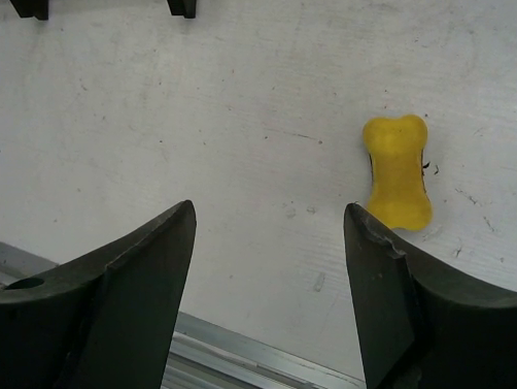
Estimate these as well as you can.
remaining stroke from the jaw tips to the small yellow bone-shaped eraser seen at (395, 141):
9.1 cm
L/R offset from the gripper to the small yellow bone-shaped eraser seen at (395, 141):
7.5 cm right
